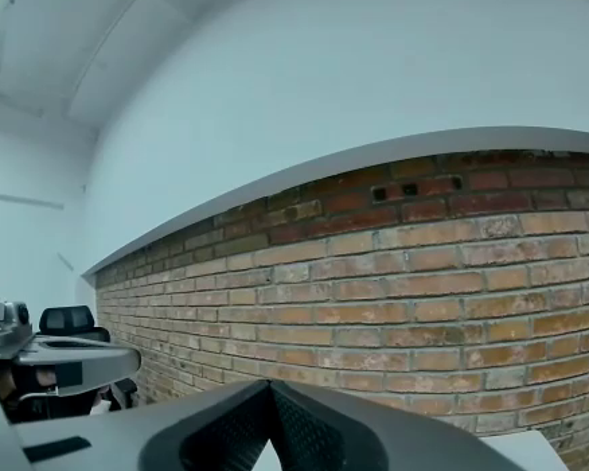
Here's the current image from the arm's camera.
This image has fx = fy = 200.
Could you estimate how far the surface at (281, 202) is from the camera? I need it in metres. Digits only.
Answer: 0.634
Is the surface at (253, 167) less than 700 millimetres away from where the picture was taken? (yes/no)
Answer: yes
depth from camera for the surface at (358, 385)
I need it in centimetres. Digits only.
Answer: 41.8
